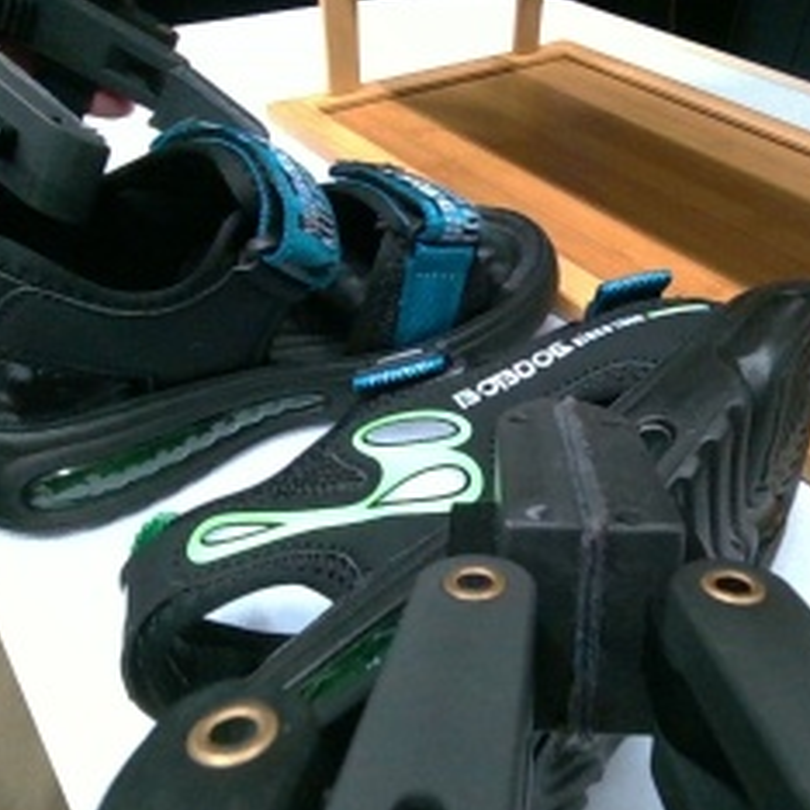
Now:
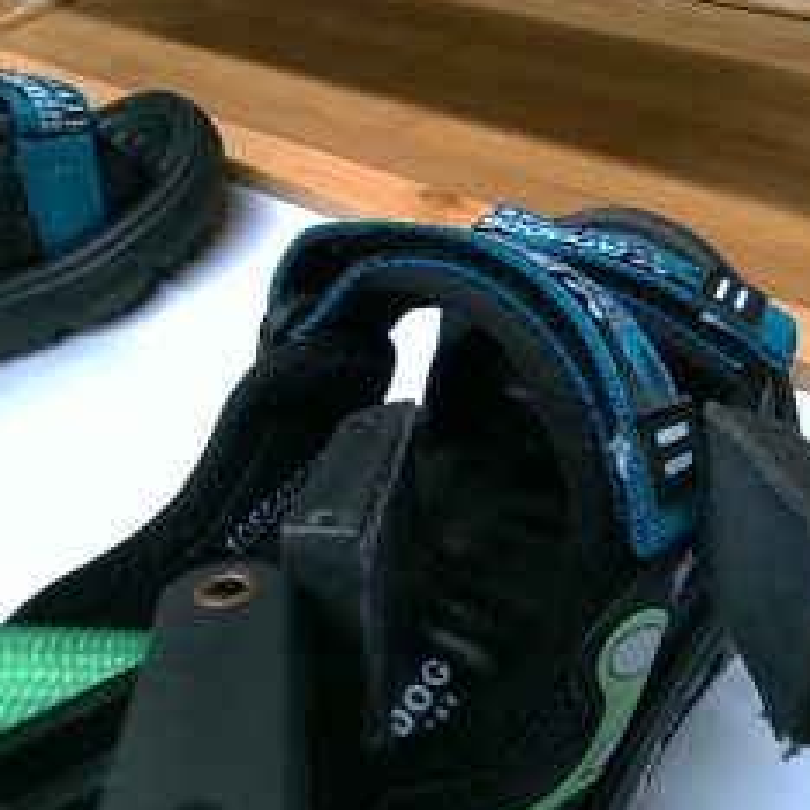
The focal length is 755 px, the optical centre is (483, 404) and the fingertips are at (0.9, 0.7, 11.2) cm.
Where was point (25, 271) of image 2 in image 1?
[376, 355]
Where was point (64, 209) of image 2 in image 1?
[426, 307]
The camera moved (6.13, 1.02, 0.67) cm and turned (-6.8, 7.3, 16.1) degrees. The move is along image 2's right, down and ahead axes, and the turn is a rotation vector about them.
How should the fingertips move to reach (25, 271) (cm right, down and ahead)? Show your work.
Match in image 1: (376, 355)
Lens distortion: small
Corrected for the turn = (376, 355) rotated by (6.8, -7.3, -16.1) degrees = (252, 309)
Disparity in x = 252 - 25 = 227 px
Pixels from centre = 252 - 483 = -231 px
Depth = (focal length * move right - pixels from centre * move ahead) / disparity = (755 * 6.13 - (-231) * 0.67) / 227 = (4628.15 - (-154.77)) / 227 = 4782.92 / 227 = 21.1 cm
Right of the camera = (x - centre x) * depth / focal length = (25 - 483) * 21.1 / 755 = -12.8 cm
Down from the camera = (y - centre y) * depth / focal length = (271 - 404) * 21.1 / 755 = -3.7 cm
Offset = (right, down, depth) - fingertips = (-12.8, -3.7, 21.1) - (0.9, 0.7, 11.2) = (-13.7, -4.4, 9.9) cm
Between the fingers? no
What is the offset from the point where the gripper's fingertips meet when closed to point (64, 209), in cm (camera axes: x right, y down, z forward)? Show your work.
Match in image 1: (426, 307)
Lens distortion: small
Corrected for the turn = (426, 307) rotated by (6.8, -7.3, -16.1) degrees = (288, 247)
Disparity in x = 288 - 64 = 224 px
Pixels from centre = 288 - 483 = -195 px
Depth = (focal length * move right - pixels from centre * move ahead) / disparity = (755 * 6.13 - (-195) * 0.67) / 224 = (4628.15 - (-130.65)) / 224 = 4758.8 / 224 = 21.2 cm
Right of the camera = (x - centre x) * depth / focal length = (64 - 483) * 21.2 / 755 = -11.8 cm
Down from the camera = (y - centre y) * depth / focal length = (209 - 404) * 21.2 / 755 = -5.5 cm
Offset = (right, down, depth) - fingertips = (-11.8, -5.5, 21.2) - (0.9, 0.7, 11.2) = (-12.7, -6.2, 10.0) cm
Between the fingers? no
